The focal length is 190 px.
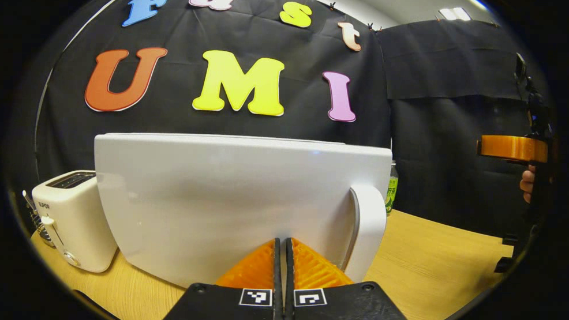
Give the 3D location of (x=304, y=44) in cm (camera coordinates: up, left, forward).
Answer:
(62.6, -9.2, 71.8)

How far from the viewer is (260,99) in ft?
2.142

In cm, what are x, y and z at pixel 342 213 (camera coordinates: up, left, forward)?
(-5.1, -4.8, 14.3)

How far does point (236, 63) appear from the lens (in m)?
0.605

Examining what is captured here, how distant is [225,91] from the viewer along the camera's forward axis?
596mm

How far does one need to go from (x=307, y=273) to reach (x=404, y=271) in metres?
0.300

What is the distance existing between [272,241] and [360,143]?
85.1 cm

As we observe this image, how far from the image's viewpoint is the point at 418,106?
80.4cm

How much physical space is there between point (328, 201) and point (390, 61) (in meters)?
1.257

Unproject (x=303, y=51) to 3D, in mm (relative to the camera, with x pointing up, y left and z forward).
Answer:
(577, -88, 718)

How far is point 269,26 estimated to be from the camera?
2.110 feet

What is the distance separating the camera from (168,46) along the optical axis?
45.9 cm

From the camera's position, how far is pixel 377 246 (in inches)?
4.81

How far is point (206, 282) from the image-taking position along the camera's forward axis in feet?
0.447

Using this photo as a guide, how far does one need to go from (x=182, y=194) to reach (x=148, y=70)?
0.637m

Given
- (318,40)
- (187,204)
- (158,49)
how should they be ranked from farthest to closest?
(318,40) > (158,49) > (187,204)

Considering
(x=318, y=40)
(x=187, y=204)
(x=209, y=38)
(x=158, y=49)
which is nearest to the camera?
(x=187, y=204)

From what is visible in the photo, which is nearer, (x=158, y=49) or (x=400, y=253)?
(x=400, y=253)

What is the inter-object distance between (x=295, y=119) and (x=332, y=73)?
350 millimetres

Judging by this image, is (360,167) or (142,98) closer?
(360,167)

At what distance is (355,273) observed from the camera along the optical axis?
124mm

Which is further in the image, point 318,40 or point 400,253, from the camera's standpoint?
point 318,40

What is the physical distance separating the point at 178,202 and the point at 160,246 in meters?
0.063
